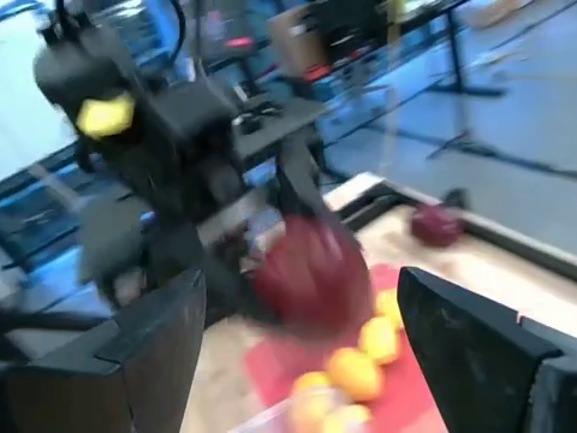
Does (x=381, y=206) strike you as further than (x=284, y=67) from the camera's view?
No

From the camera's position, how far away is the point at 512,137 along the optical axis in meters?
2.491

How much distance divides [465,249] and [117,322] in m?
0.660

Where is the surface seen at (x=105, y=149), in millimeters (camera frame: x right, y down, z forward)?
(-126, -46, 262)

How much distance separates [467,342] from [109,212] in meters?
1.317

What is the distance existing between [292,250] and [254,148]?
2.709 ft

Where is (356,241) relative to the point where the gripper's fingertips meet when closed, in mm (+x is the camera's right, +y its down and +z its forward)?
(34, -4, 126)

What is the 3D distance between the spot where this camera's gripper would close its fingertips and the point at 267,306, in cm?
10.9

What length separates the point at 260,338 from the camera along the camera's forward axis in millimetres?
648

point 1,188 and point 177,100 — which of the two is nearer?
point 177,100

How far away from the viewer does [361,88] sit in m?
3.842

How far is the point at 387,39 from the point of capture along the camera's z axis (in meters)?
2.426

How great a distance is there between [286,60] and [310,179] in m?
2.390

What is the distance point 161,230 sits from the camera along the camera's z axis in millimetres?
234

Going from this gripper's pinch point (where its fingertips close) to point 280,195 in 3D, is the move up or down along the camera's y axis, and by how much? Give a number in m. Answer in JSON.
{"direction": "up", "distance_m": 0.034}

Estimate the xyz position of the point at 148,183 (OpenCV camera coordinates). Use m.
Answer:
(-0.096, -0.023, 0.263)

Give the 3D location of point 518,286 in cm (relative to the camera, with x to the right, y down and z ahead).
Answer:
(31.9, 9.8, 55.3)

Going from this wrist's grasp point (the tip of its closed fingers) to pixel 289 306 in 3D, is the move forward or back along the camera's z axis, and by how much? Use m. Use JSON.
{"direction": "forward", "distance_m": 0.099}

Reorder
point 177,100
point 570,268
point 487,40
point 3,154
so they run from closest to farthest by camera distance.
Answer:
point 177,100 < point 570,268 < point 3,154 < point 487,40

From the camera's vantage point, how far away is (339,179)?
286.2 cm

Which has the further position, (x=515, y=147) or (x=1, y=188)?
(x=1, y=188)

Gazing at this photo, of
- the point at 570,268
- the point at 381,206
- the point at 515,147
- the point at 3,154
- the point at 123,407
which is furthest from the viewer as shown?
the point at 3,154

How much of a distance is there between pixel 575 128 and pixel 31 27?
366.8cm

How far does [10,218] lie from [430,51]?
444.9 cm

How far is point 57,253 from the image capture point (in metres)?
3.175

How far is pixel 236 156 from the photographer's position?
265 millimetres

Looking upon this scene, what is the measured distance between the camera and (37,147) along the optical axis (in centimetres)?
293.9
